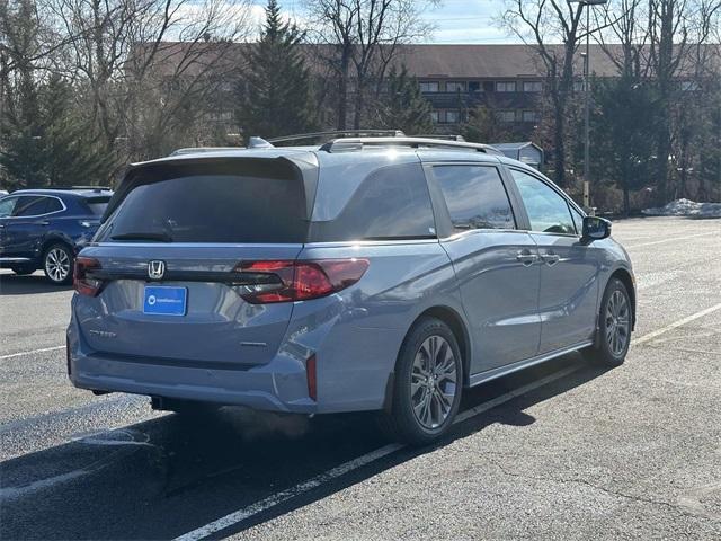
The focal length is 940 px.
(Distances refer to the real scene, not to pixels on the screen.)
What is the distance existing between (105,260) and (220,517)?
1751 mm

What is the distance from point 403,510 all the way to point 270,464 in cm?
107

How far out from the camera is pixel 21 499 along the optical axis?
486cm

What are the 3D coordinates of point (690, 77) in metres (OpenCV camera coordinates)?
(22.18, -13.00, 63.22)

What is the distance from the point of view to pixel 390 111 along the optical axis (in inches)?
2382

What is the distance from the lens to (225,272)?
5.02 meters

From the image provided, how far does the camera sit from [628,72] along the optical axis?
52844 mm

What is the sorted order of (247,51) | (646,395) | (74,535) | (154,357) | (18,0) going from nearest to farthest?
(74,535) < (154,357) < (646,395) < (18,0) < (247,51)

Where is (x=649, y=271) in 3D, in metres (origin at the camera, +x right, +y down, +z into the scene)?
(4.93, 0.01, 16.02)

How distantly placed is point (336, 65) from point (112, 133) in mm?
20991

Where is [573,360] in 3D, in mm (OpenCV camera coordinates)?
(1914, 803, 8422)

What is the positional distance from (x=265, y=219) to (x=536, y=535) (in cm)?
219

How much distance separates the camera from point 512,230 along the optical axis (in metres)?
6.76

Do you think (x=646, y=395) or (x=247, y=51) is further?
(x=247, y=51)

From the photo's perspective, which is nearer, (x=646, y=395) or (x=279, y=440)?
(x=279, y=440)

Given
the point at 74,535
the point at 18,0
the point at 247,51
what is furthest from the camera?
the point at 247,51

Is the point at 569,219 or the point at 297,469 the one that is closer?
the point at 297,469

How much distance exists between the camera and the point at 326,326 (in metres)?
4.95

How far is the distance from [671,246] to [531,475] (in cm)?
1856

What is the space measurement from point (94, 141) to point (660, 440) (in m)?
32.3

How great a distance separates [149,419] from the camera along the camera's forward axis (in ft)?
21.3

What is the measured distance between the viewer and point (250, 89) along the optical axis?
175 feet

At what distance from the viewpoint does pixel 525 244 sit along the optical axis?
6785 millimetres
